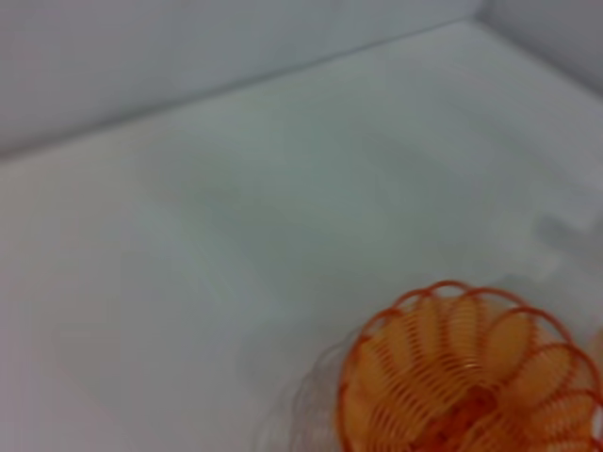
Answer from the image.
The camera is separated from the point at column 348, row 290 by 39 centimetres.
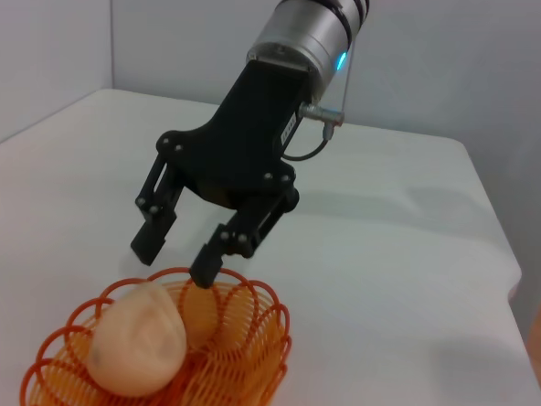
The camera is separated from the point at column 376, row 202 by 64 centimetres.
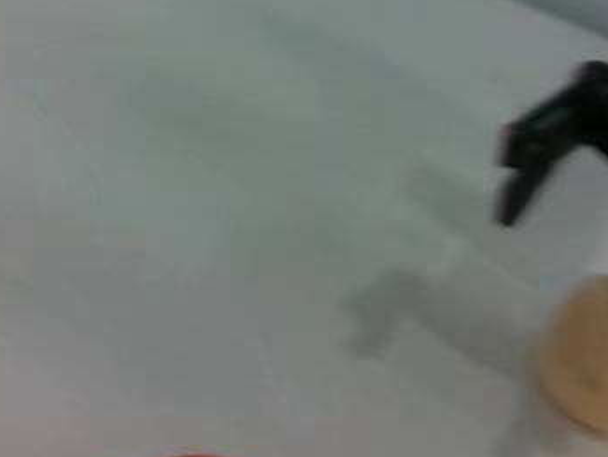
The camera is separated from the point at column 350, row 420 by 43 centimetres.
